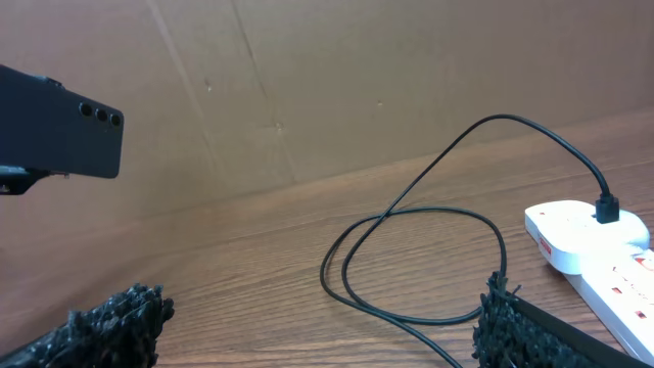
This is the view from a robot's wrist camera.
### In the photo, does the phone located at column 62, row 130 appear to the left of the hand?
Yes.

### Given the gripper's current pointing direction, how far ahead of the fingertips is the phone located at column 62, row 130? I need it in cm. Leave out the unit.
21.5

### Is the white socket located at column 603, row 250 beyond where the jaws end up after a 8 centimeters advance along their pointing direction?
Yes.

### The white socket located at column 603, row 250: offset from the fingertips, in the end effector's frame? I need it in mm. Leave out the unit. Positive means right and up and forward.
(+218, -85, +142)

